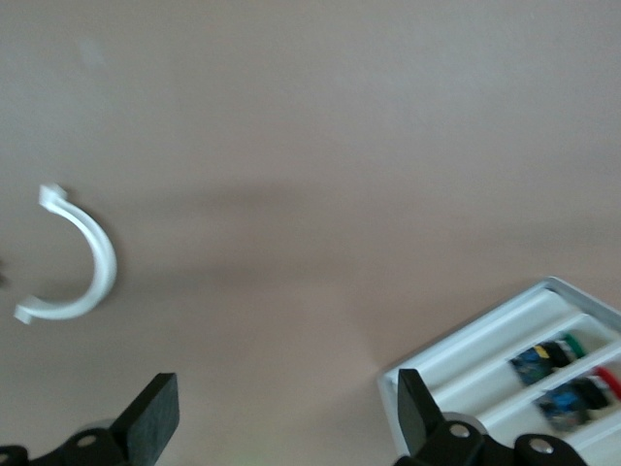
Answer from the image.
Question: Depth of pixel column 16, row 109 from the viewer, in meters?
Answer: 0.449 m

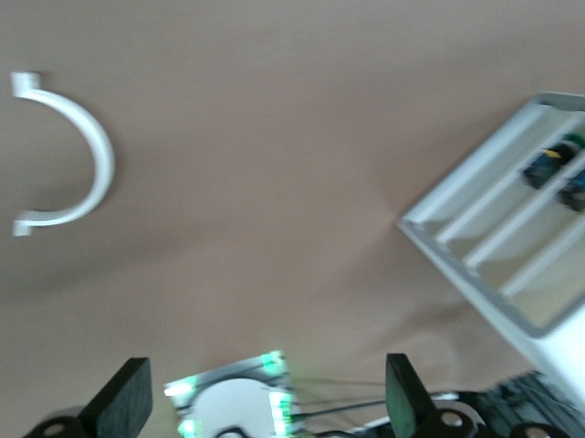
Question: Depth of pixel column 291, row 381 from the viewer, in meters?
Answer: 0.703 m

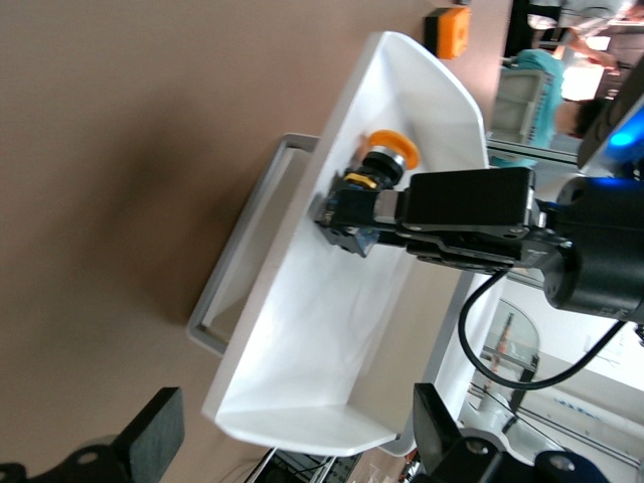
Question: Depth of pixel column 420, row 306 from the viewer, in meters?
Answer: 0.397 m

